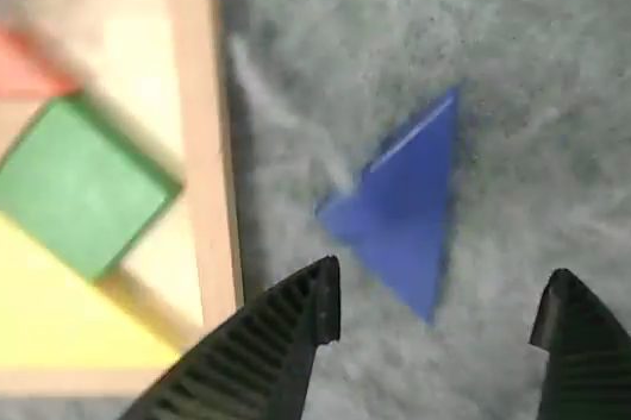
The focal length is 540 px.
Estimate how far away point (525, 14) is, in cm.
13.6
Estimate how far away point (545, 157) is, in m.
0.148
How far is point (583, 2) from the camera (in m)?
0.136
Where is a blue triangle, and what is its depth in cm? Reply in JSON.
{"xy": [392, 218], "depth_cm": 14.8}
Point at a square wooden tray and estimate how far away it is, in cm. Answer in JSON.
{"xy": [125, 0], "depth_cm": 13.4}
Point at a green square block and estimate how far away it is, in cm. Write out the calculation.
Location: (73, 182)
Edges: (21, 136), (135, 238)
Apparent span = sqrt((135 - 21)**2 + (238 - 136)**2) = 153 px
Physical span ~ 3.7 cm
Depth = focal length * physical span / apparent span = 540 * 3.7 / 153 = 13.1 cm
